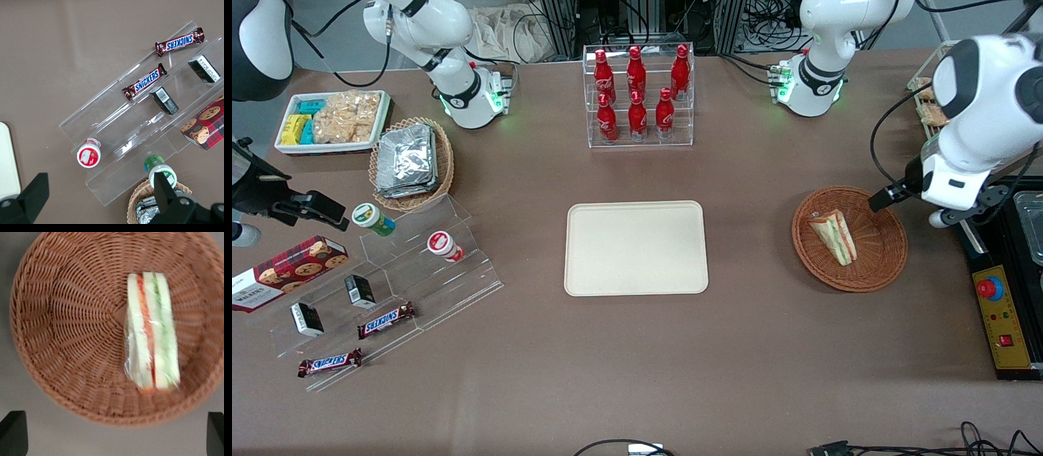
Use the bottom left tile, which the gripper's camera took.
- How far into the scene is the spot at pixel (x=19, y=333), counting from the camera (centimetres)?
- 41.3 centimetres
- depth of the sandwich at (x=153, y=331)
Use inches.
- 13.6 inches
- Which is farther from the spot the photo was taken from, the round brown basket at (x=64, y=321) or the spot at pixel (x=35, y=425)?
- the spot at pixel (x=35, y=425)
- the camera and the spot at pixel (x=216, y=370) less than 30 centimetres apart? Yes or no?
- no
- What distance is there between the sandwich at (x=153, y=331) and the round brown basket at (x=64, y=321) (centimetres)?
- 14.9 centimetres
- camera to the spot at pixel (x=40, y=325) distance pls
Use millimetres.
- 434 millimetres
